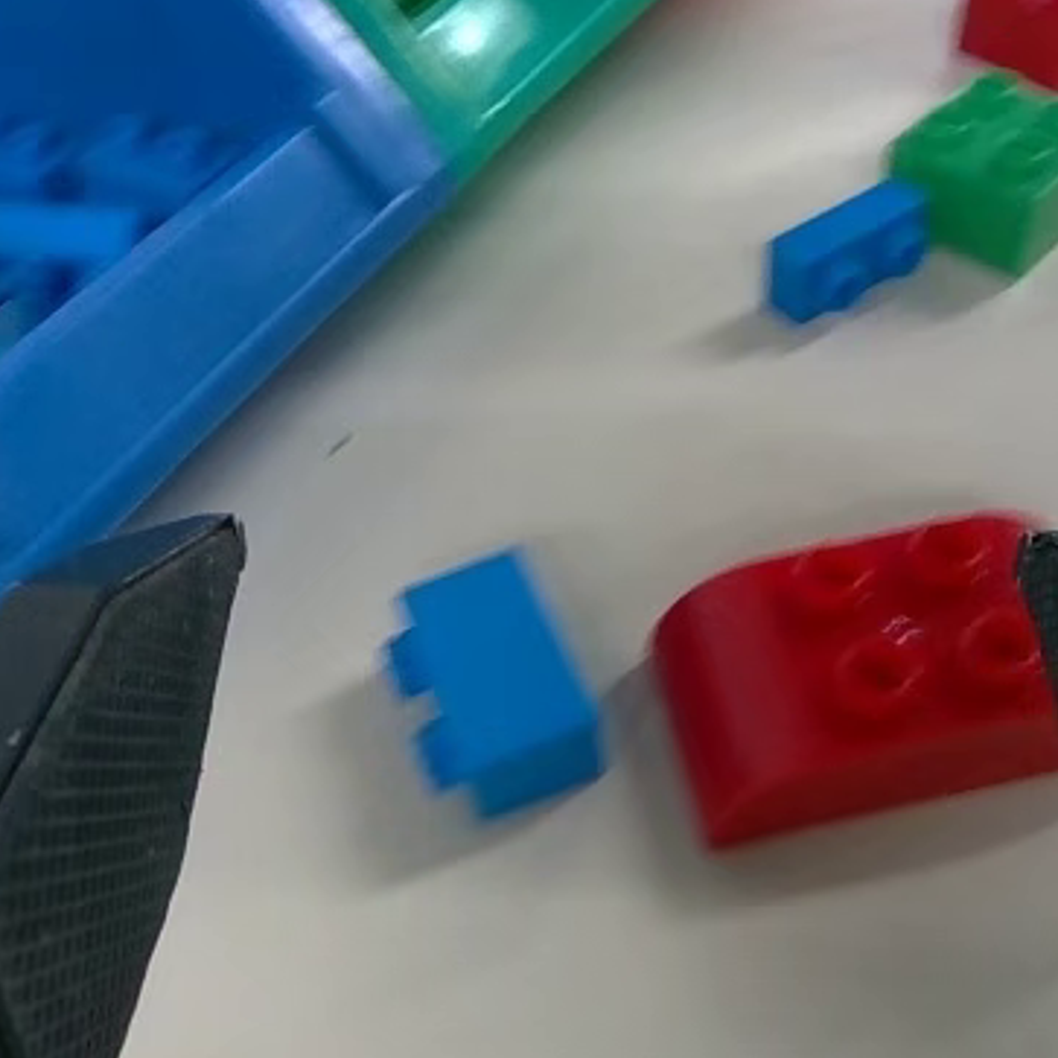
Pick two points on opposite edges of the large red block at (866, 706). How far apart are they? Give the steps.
True size ≈ 3.5 cm
Edges: (828, 542), (890, 809)
Size in pixels = √((890 − 828)² + (809 − 542)²) = 274 px
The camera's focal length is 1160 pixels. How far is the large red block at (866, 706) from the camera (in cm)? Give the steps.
Distance from the camera = focal length × true size / size in pixels = 1160 × 3.5 / 274 = 14.8 cm
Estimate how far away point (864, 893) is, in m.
0.138
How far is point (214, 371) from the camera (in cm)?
17.9
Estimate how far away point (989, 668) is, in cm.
13.7
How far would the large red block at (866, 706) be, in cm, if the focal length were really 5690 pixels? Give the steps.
Distance from the camera = focal length × true size / size in pixels = 5690 × 3.5 / 274 = 72.7 cm
